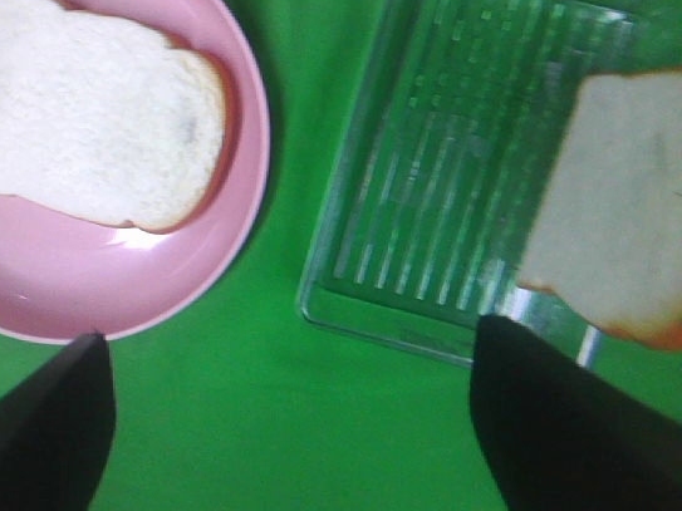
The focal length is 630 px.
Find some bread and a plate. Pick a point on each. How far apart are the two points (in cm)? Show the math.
Bread: at (94, 122), depth ≈ 31.6 cm
Plate: at (30, 273), depth ≈ 35.1 cm
Difference across the image ≈ 9.1 cm
Depth difference = 35.1 - 31.6 = 3.5 cm
Total distance = sqrt(difference across the image^2 + depth difference^2) = sqrt(9.1^2 + 3.5^2) = 9.7 cm
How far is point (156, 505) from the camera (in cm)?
36.4
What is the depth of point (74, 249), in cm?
35.3
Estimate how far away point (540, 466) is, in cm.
9.3
